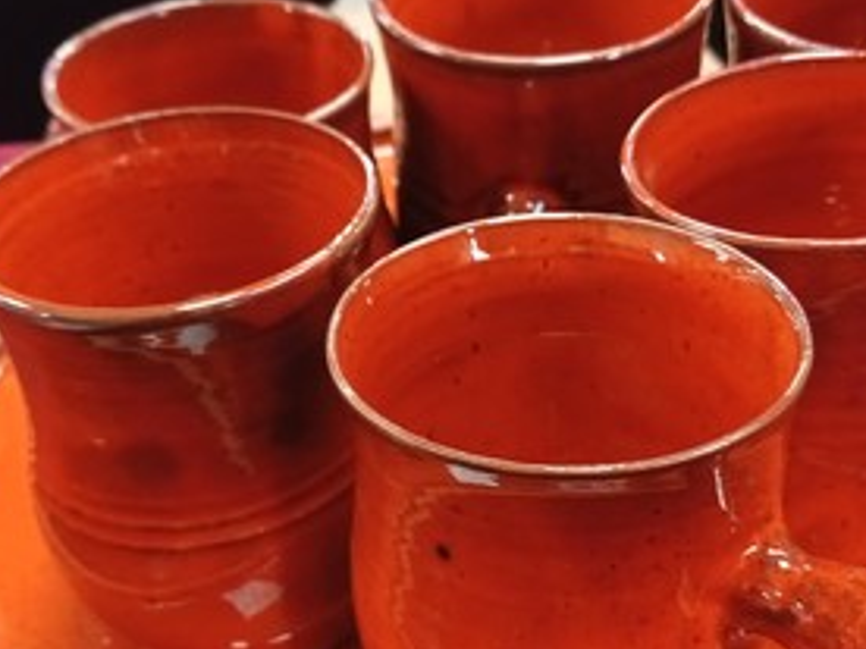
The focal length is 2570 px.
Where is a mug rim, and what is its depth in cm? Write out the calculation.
Location: (572, 468)
Edge pixels: (327, 355), (811, 349)
Apparent size = √((811 − 327)² + (355 − 349)²) = 484 px
Actual size ≈ 8.6 cm
Depth = focal length × actual size ÷ apparent size = 2570 × 8.6 ÷ 484 = 45.7 cm
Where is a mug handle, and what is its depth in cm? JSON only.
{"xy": [861, 631], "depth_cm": 45.9}
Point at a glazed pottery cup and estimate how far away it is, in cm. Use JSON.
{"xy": [594, 522], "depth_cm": 45.8}
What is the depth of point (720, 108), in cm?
57.4
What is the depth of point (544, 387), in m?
0.549
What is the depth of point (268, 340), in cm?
51.1
